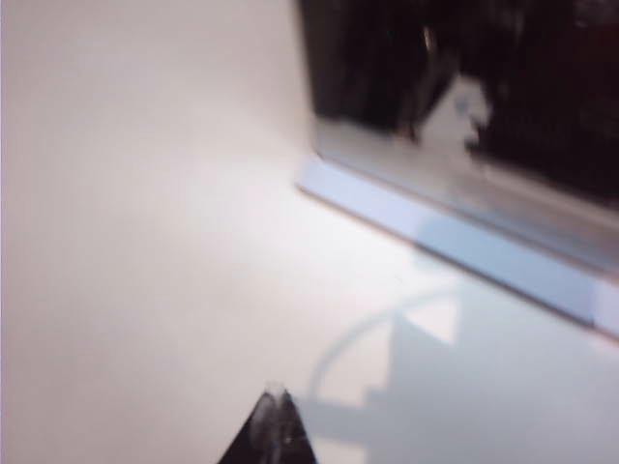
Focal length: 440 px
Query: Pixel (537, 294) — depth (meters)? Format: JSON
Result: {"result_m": 0.176}
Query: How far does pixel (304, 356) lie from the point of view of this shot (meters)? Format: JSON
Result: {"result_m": 0.211}
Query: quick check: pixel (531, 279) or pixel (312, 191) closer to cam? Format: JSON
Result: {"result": "pixel (531, 279)"}
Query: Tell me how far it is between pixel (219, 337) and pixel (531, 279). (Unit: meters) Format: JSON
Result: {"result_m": 0.152}
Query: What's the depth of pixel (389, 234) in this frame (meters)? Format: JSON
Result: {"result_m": 0.202}
